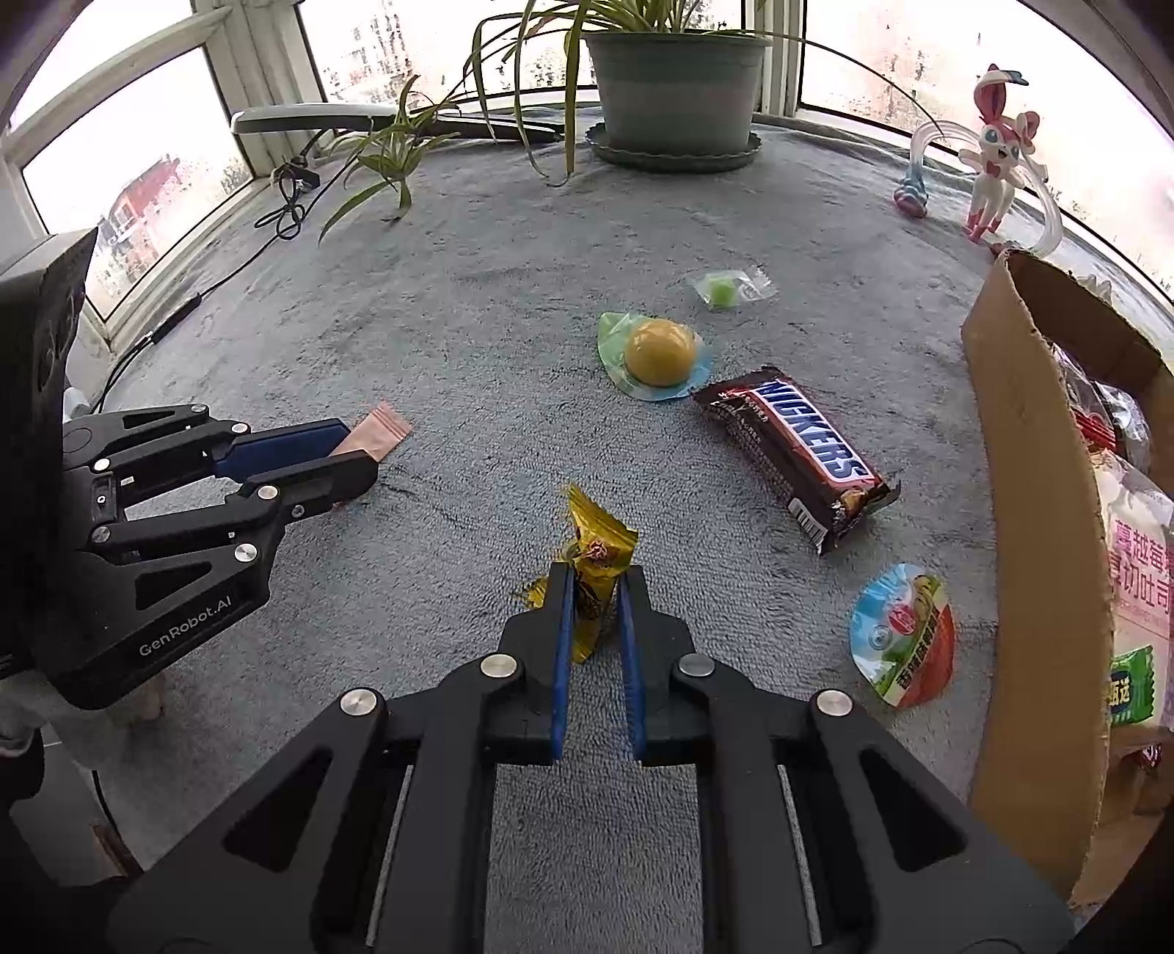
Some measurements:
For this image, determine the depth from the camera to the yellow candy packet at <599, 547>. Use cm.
11.4 cm
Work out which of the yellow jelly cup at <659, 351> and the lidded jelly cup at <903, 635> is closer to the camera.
The lidded jelly cup
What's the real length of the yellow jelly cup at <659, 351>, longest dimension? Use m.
0.047 m
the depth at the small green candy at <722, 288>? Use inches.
7.5 in
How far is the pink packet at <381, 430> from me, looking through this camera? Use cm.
17.4 cm
